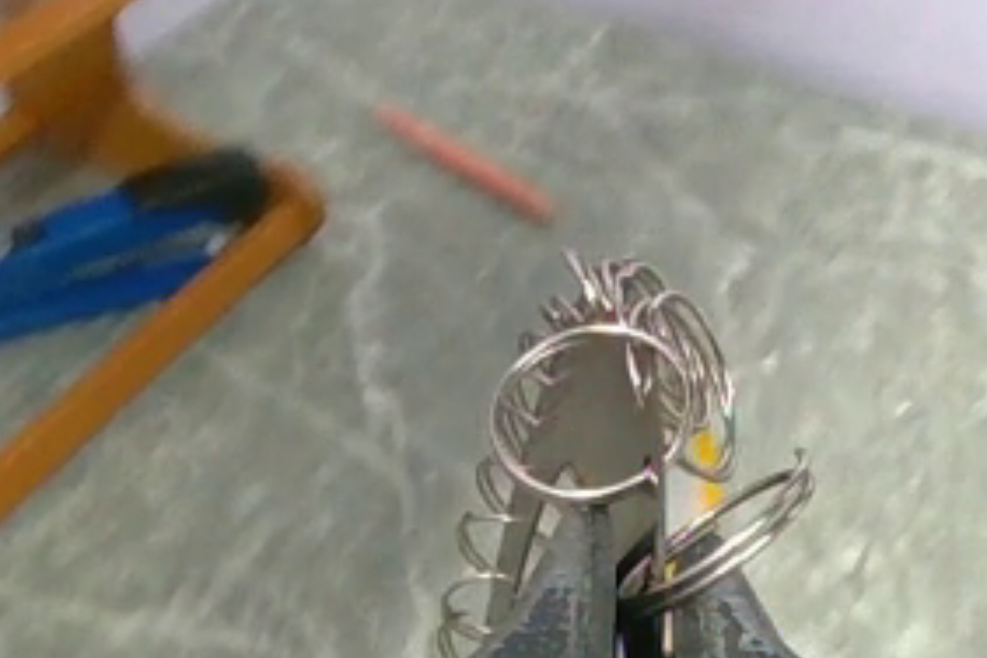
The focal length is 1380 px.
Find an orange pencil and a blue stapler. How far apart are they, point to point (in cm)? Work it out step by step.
Orange pencil: pixel (449, 152), depth: about 76.7 cm
Blue stapler: pixel (117, 253), depth: about 63.4 cm
Offset in the image plane: about 15.1 cm
Depth offset = 76.7 - 63.4 = 13.3 cm
Straight-line distance = sqrt(offset in the image plane^2 + depth offset^2) = sqrt(15.1^2 + 13.3^2) = 20.1 cm
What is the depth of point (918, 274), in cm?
73.5
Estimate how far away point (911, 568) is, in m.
0.586
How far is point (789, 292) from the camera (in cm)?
71.4
